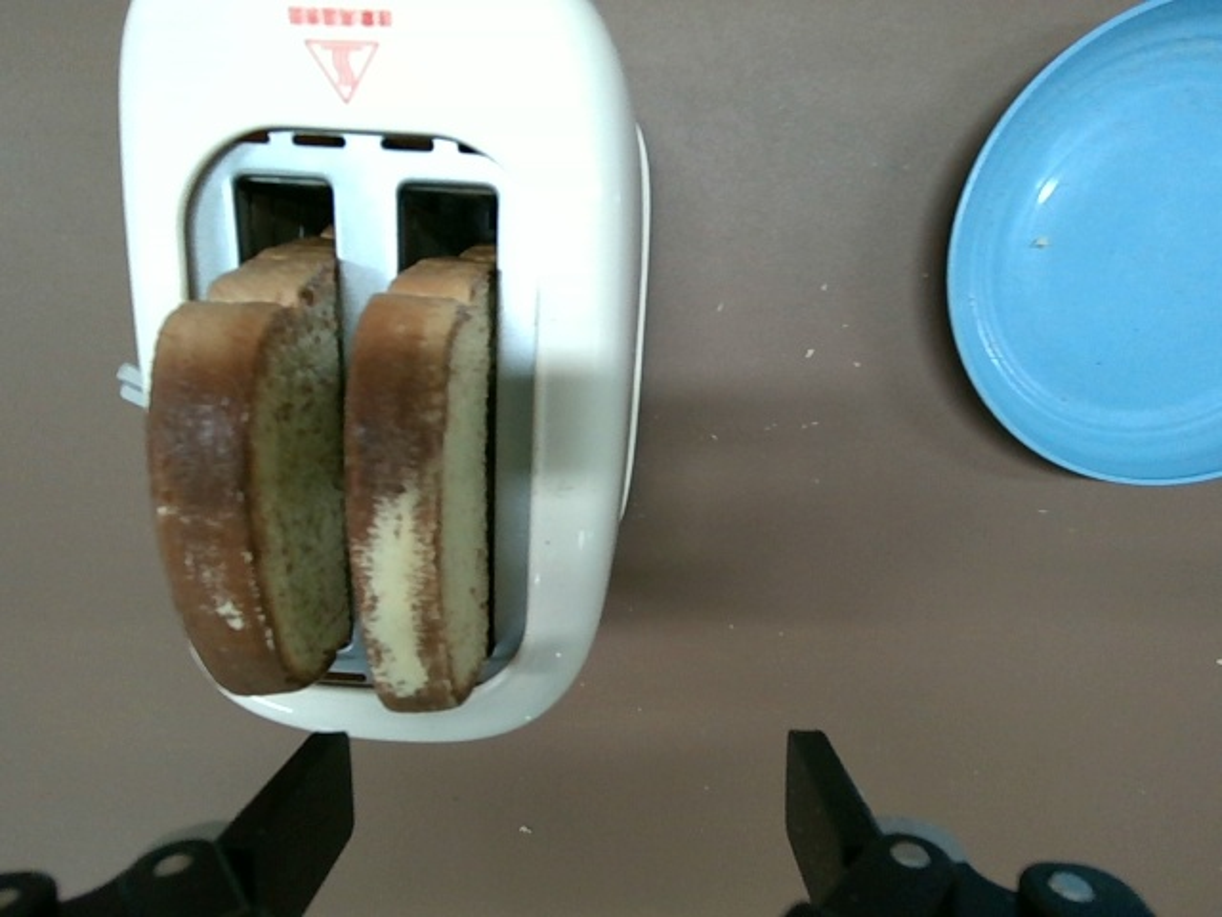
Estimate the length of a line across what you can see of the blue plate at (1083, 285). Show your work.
Physical size ≈ 17.9 cm
Edge pixels: (1085, 39), (1085, 474)
Apparent size = 474 − 39 = 435 px
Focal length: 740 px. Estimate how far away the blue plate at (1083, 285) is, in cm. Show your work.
Distance from the camera = focal length × physical size / apparent size = 740 × 17.9 / 435 = 30.5 cm
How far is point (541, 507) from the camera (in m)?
0.196
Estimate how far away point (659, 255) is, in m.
0.333
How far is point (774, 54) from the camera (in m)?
0.310
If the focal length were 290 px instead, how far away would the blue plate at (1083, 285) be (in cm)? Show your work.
Distance from the camera = focal length × physical size / apparent size = 290 × 17.9 / 435 = 11.9 cm
